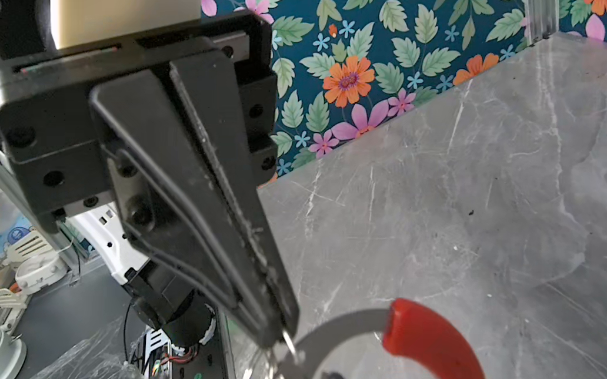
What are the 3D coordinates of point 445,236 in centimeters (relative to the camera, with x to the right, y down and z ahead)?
(17.4, 5.3, 54.0)

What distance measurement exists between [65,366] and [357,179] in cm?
53.7

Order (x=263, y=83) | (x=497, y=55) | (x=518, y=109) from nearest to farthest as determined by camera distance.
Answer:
(x=263, y=83)
(x=518, y=109)
(x=497, y=55)

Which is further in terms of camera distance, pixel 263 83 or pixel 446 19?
pixel 446 19

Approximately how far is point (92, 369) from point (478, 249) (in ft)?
1.788

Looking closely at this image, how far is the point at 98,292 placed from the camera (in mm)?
675

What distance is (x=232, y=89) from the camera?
0.393 ft

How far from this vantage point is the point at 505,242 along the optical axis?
0.506 meters

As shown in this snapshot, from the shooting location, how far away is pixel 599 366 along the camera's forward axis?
15.37 inches

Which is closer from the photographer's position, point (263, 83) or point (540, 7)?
point (263, 83)

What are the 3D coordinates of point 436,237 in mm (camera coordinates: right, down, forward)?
(164, 55, 544)

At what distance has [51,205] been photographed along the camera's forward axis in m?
0.129

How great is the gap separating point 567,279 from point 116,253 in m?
0.472

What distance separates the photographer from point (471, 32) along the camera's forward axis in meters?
0.823

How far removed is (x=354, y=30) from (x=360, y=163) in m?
0.239

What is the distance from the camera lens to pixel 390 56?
2.613 feet

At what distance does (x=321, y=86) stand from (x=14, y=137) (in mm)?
712

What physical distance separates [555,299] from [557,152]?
220 mm

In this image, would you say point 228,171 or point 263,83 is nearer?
point 228,171

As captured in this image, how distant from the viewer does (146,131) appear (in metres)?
0.104

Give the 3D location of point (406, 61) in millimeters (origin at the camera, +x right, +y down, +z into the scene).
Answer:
(197, -240, 812)

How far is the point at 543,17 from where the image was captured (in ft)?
2.704

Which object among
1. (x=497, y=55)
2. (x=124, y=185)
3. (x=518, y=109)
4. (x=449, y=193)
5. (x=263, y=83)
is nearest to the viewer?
(x=124, y=185)
